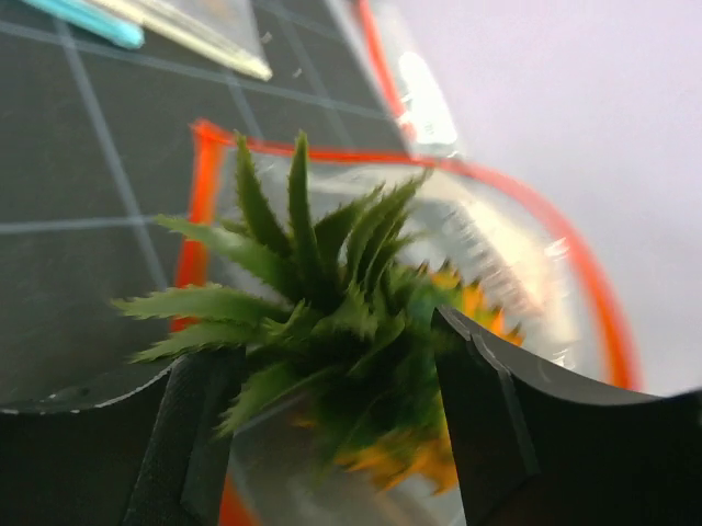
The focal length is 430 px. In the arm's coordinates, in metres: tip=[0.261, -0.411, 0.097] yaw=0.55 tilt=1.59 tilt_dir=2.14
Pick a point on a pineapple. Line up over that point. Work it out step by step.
Pineapple: pixel (349, 339)
Where the gripper would land: (342, 317)
Error right in the picture ≈ 0.000 m
Error up in the picture ≈ -0.010 m
Picture right, in the arm's axes = (cos(yaw), sin(yaw)) = (cos(0.55), sin(0.55)) = (0.853, 0.523)
Picture up, in the arm's axes = (-sin(yaw), cos(yaw)) = (-0.523, 0.853)
Move = error right · picture right + error up · picture up = 0.000 · (0.853, 0.523) + (-0.010) · (-0.523, 0.853) = (0.005, -0.009) m
Target = tip + move = (0.261, -0.411) + (0.005, -0.009) = (0.266, -0.420) m
Distance to move = √(0.005² + (-0.009)²) = 0.010 m
Already lined up (within 0.02 m)? 0.010 < 0.02, so yes
